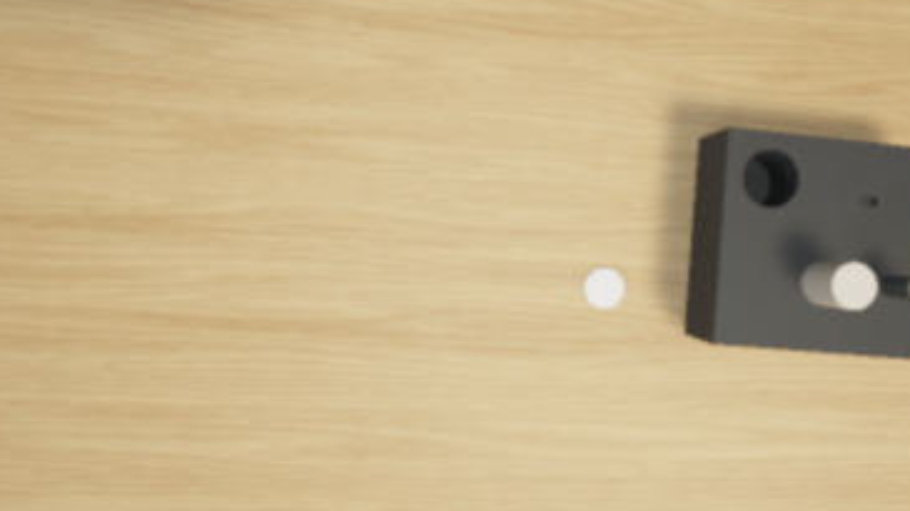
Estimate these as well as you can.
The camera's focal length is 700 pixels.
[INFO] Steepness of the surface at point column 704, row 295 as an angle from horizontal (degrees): 89
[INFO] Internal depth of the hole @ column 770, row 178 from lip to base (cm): 2.7
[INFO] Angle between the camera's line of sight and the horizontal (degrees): 87
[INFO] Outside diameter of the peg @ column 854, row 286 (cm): 1.9
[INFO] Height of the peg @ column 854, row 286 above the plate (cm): 2.4
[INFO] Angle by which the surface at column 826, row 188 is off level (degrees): 0
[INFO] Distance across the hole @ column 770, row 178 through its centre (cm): 2.7
